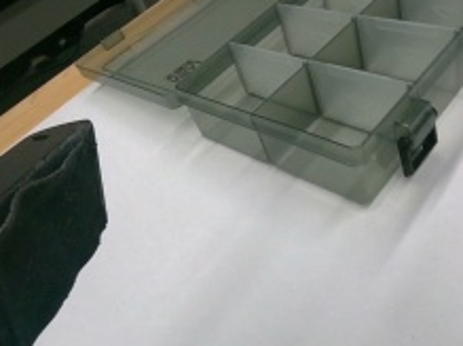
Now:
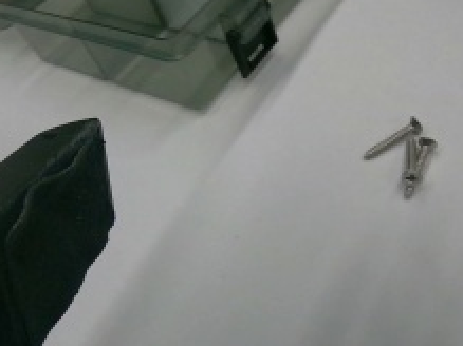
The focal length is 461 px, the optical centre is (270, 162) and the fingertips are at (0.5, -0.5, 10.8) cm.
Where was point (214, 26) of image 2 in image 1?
[388, 133]
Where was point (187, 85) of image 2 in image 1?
[347, 177]
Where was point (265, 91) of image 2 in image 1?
[426, 191]
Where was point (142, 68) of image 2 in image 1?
[300, 155]
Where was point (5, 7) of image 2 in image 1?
[184, 93]
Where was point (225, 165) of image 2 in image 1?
[393, 263]
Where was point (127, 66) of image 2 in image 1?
[287, 152]
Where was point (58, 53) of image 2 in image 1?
[217, 130]
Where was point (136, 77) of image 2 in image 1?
[296, 163]
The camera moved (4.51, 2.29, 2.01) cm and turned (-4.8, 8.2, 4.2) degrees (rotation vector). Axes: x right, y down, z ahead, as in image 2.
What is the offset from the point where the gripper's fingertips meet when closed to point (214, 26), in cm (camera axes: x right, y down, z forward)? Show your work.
Same point in image 1: (388, 133)
Lens distortion: small
With the camera's turn undone = (388, 133) rotated by (4.8, -8.2, -4.2) degrees = (317, 89)
Disparity in x = 317 − 214 = 103 px
Pixels from centre = 317 − 270 = 47 px
Depth = (focal length × move right − pixels from centre × move ahead) ÷ disparity = (461 × 4.51 − 47 × 2.01) ÷ 103 = (2079.11 − 94.47) ÷ 103 = 1984.64 ÷ 103 = 19.3 cm
Right of the camera = (x − centre x) × depth ÷ focal length = (214 − 270) × 19.3 ÷ 461 = -2.3 cm
Down from the camera = (y − centre y) × depth ÷ focal length = (26 − 162) × 19.3 ÷ 461 = -5.7 cm
Offset = (right, down, depth) − fingertips = (-2.3, -5.7, 19.3) − (0.5, -0.5, 10.8) = (-2.8, -5.2, 8.5) cm
Would the fingertips close on that exact spot? no
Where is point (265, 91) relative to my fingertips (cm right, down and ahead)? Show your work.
Same point in image 1: (426, 191)
Lens distortion: small
With the camera's turn undone = (426, 191) rotated by (4.8, -8.2, -4.2) degrees = (356, 143)
Disparity in x = 356 − 265 = 91 px
Pixels from centre = 356 − 270 = 86 px
Depth = (focal length × move right − pixels from centre × move ahead) ÷ disparity = (461 × 4.51 − 86 × 2.01) ÷ 91 = (2079.11 − 172.86) ÷ 91 = 1906.25 ÷ 91 = 20.9 cm
Right of the camera = (x − centre x) × depth ÷ focal length = (265 − 270) × 20.9 ÷ 461 = -0.2 cm
Down from the camera = (y − centre y) × depth ÷ focal length = (91 − 162) × 20.9 ÷ 461 = -3.2 cm
Offset = (right, down, depth) − fingertips = (-0.2, -3.2, 20.9) − (0.5, -0.5, 10.8) = (-0.7, -2.7, 10.1) cm
Would the fingertips close on that exact spot? no
